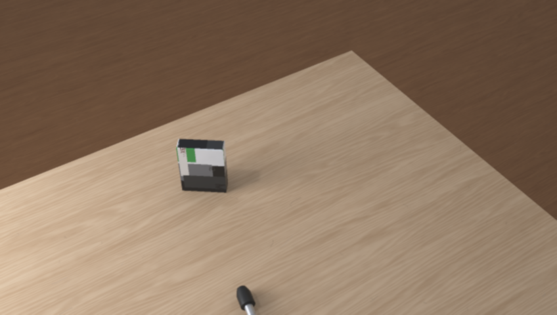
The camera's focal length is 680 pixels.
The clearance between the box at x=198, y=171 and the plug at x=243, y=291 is 13.3 cm.
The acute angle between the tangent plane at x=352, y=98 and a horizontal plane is 0°.
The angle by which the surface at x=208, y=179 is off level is 90°.
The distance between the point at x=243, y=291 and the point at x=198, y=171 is 15.4 cm.
